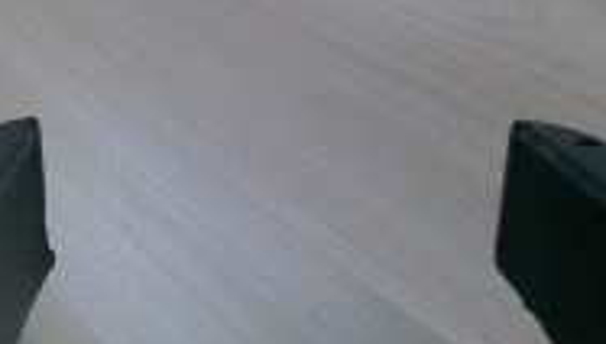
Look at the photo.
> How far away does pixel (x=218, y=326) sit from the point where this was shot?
14.0 centimeters
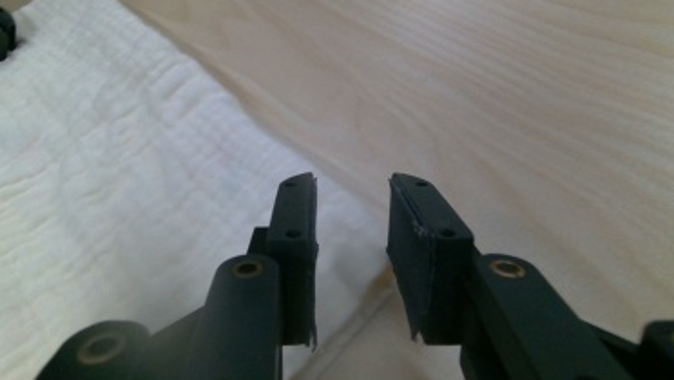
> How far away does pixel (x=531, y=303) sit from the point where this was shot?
6.2 centimeters
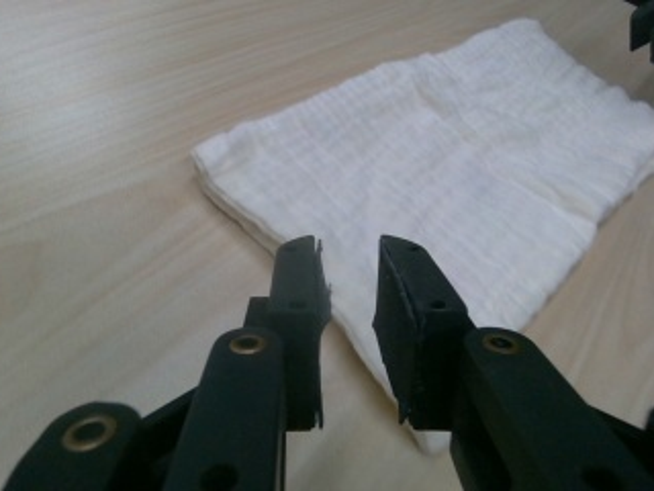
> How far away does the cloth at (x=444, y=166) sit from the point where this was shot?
23.1 centimeters
